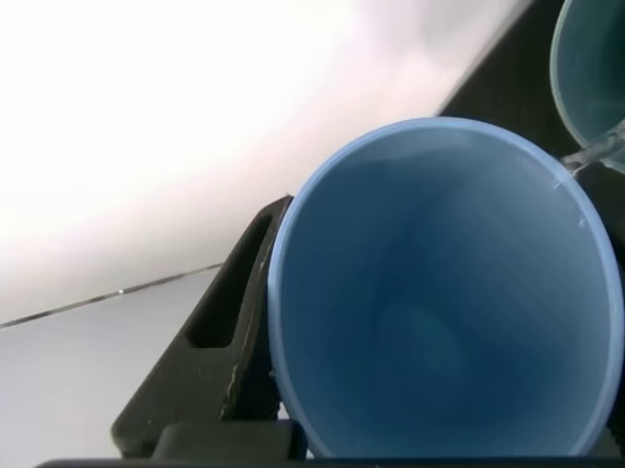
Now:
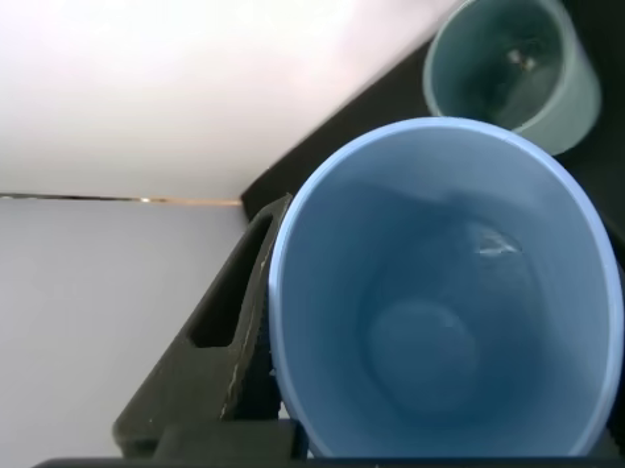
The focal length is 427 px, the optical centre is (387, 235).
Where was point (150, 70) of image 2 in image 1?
[222, 139]
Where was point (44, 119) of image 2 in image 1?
[148, 214]
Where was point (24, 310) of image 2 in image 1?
hidden
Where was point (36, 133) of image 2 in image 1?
[148, 227]
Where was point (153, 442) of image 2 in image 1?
on the gripper
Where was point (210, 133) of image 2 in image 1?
[307, 175]
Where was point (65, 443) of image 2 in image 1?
out of view
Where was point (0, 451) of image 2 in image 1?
out of view
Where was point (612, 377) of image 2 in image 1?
on the gripper
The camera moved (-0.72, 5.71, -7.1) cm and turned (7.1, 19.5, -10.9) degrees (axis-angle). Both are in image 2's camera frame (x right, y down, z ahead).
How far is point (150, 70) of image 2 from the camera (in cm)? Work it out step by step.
Match in image 1: (222, 139)
Lens distortion: small
Corrected for the turn = (222, 139) rotated by (-7.1, -19.5, 10.9) degrees = (52, 129)
Parallax in x = 52 - 150 = -98 px
Pixels from centre = 52 - 387 = -335 px
Depth = (focal length · move right - pixels from centre · move ahead) / parallax = (427 · (-0.72) - (-335) · (-7.1)) / (-98) = (-307.44 - 2378.5) / (-98) = -2685.94 / (-98) = 27.4 cm
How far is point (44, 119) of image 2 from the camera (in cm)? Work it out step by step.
Match in image 1: (148, 214)
Lens distortion: small
Corrected for the turn = (148, 214) rotated by (-7.1, -19.5, 10.9) degrees = (-89, 193)
Parallax in x = -89 - 44 = -133 px
Pixels from centre = -89 - 387 = -476 px
Depth = (focal length · move right - pixels from centre · move ahead) / parallax = (427 · (-0.72) - (-476) · (-7.1)) / (-133) = (-307.44 - 3379.6) / (-133) = -3687.04 / (-133) = 27.7 cm
